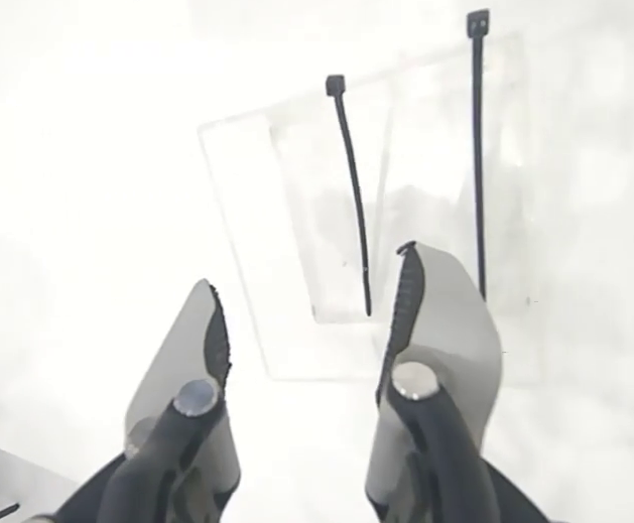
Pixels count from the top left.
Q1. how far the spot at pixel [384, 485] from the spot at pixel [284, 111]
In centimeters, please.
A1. roughly 13.5 centimeters

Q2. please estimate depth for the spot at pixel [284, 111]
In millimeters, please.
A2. 172 millimeters, roughly.

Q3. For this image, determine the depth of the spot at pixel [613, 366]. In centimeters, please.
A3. The depth is 15.0 centimeters.

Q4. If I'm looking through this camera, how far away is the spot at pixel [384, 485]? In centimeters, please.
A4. Around 8.1 centimeters.

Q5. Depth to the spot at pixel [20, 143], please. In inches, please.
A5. It's 9.3 inches away.

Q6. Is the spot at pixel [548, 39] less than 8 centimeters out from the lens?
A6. no

